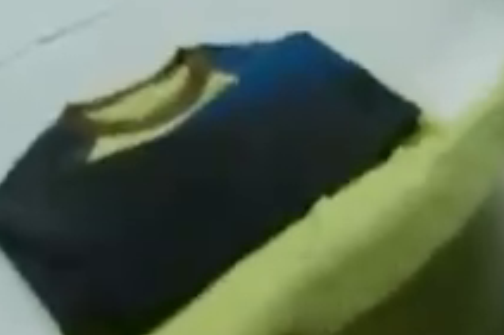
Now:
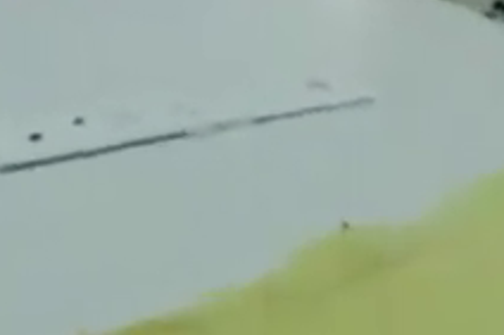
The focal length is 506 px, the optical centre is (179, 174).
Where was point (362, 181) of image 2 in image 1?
[97, 73]
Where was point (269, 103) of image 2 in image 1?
[51, 29]
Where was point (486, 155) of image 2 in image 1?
[202, 31]
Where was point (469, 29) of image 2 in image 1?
out of view
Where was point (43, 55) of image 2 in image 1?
out of view
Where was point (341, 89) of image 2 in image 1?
[107, 3]
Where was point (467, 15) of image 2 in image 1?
out of view
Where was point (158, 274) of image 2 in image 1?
out of view
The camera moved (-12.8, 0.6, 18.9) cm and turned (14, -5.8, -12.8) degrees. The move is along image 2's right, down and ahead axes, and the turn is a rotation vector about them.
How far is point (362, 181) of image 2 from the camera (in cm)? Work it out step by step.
Match in image 1: (97, 73)
Lens distortion: too large to triangulate
Depth ≈ 28.7 cm
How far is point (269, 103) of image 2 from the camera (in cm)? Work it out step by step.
Match in image 1: (51, 29)
Lens distortion: too large to triangulate
Depth ≈ 36.9 cm
